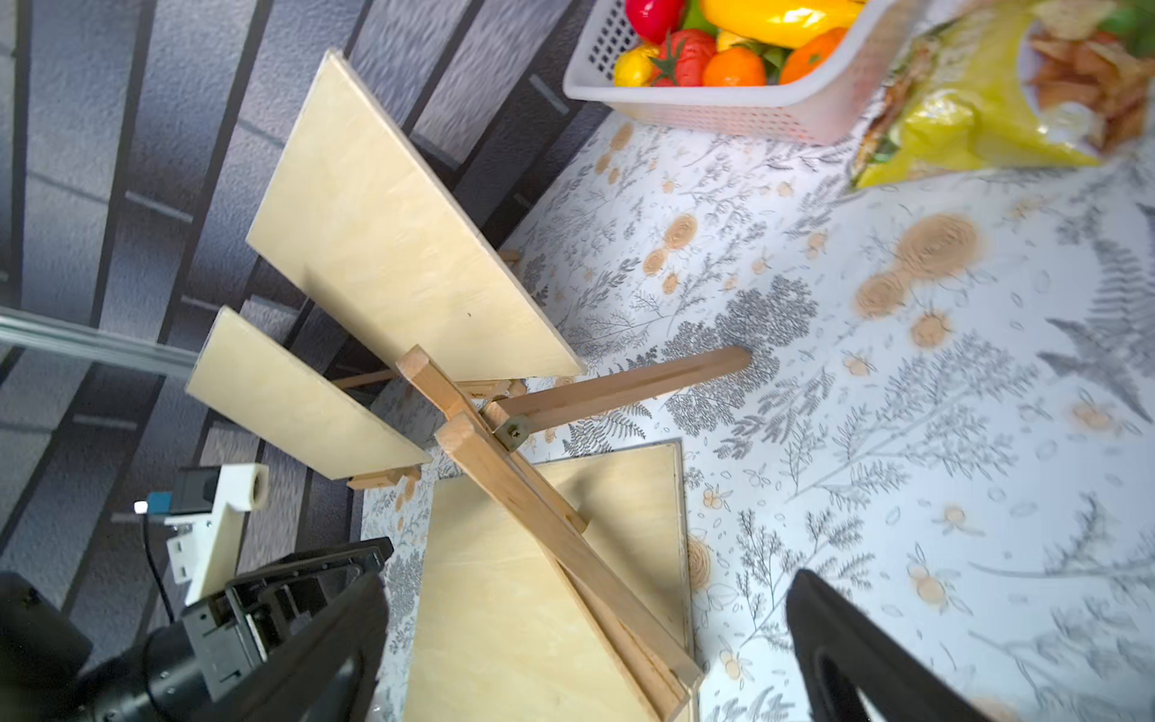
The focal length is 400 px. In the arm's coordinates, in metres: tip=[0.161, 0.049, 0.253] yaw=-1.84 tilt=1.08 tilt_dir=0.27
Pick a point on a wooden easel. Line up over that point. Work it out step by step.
Wooden easel: pixel (479, 440)
Going straight down, the gripper lands at: (850, 566)
Offset right in the picture ≈ -0.069 m
Offset up in the picture ≈ 0.046 m
Picture right, in the arm's axes = (cos(yaw), sin(yaw)) = (cos(-1.84), sin(-1.84)) = (-0.266, -0.964)
Picture up, in the arm's axes = (-sin(yaw), cos(yaw)) = (0.964, -0.266)
Move = offset right × picture right + offset up × picture up = -0.069 × (-0.266, -0.964) + 0.046 × (0.964, -0.266) = (0.063, 0.054) m
Target = tip + move = (0.161, 0.049) + (0.063, 0.054) = (0.224, 0.103) m
Length of the move = √(0.063² + 0.054²) = 0.083 m
Lined up already (within 0.02 m)? 0.083 ≥ 0.02, so no
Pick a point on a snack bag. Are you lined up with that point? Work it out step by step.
Snack bag: pixel (1016, 86)
Going straight down, the gripper lands at: (850, 566)
Offset right in the picture ≈ 0.141 m
Offset up in the picture ≈ 0.232 m
Picture right, in the arm's axes = (cos(yaw), sin(yaw)) = (cos(-1.84), sin(-1.84)) = (-0.266, -0.964)
Picture up, in the arm's axes = (-sin(yaw), cos(yaw)) = (0.964, -0.266)
Move = offset right × picture right + offset up × picture up = 0.141 × (-0.266, -0.964) + 0.232 × (0.964, -0.266) = (0.186, -0.198) m
Target = tip + move = (0.161, 0.049) + (0.186, -0.198) = (0.347, -0.149) m
Length of the move = √(0.186² + (-0.198)²) = 0.272 m
Lined up (within 0.02 m)? 0.272 ≥ 0.02, so no
